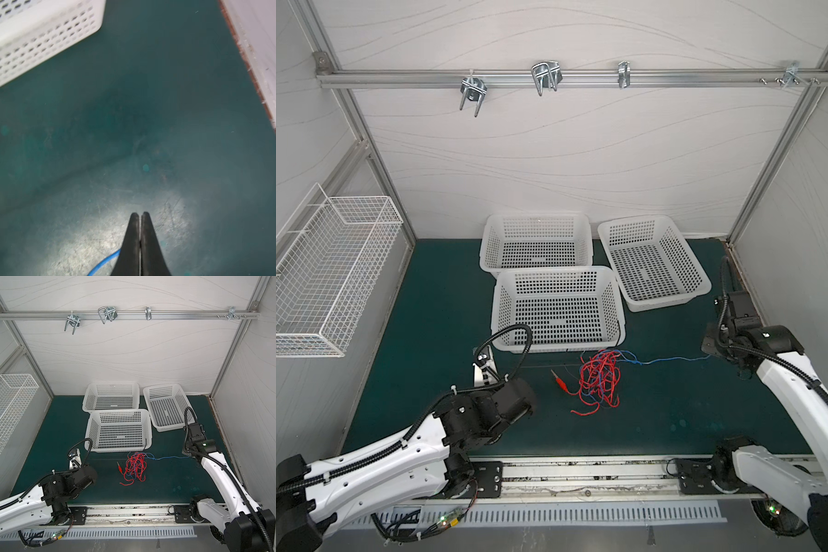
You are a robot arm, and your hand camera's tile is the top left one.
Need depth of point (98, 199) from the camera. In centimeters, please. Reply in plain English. The range from the camera to point (98, 199) is 22.7 cm.
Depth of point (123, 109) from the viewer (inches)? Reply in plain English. Point (123, 109) has a depth from the camera of 9.3 in.
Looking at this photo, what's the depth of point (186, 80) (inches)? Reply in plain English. Looking through the camera, point (186, 80) is about 9.6 in away.
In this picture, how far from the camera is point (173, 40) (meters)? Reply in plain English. The distance from the camera to point (173, 40) is 0.247 m.
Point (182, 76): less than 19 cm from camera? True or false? false
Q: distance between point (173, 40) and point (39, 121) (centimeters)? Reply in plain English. Straight-line distance, point (173, 40) to point (39, 121): 23.9 cm.
